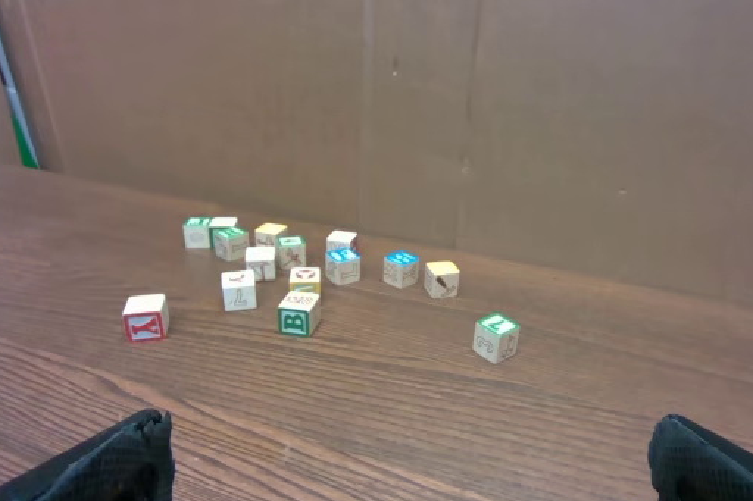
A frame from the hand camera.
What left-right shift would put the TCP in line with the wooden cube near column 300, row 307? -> left by 11.3 cm
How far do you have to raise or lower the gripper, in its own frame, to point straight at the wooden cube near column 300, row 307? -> down by 14.6 cm
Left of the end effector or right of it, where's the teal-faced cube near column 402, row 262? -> left
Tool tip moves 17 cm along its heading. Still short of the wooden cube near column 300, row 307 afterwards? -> yes
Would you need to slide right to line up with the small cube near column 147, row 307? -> no
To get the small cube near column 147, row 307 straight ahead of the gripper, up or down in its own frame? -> down
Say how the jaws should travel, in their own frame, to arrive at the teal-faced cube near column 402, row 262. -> left by 2.5 cm, down by 15.0 cm, forward by 41.4 cm
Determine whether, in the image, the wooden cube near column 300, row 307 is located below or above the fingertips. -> above
